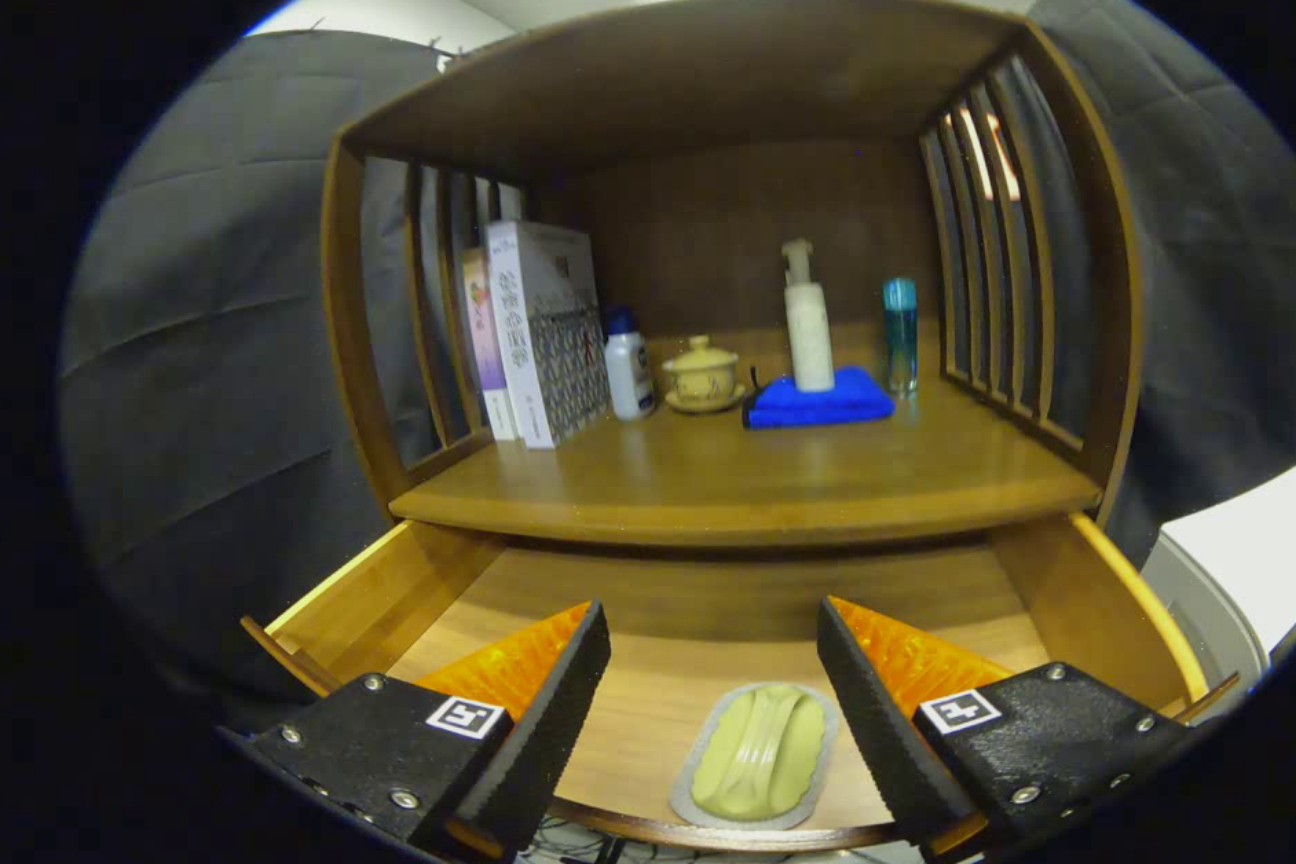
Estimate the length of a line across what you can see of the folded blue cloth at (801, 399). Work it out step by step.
Real size ~ 13.3 cm
Opposite edges: (746, 406), (884, 390)
Size in pixels = sqrt((884 - 746)**2 + (406 - 390)**2) = 139 px
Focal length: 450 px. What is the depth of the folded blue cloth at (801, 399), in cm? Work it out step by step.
Depth = focal length * real size / size in pixels = 450 * 13.3 / 139 = 43.1 cm
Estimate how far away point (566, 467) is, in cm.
36.0
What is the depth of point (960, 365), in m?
0.464
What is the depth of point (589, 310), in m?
0.499
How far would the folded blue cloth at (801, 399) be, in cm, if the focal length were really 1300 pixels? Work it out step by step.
Depth = focal length * real size / size in pixels = 1300 * 13.3 / 139 = 124.4 cm
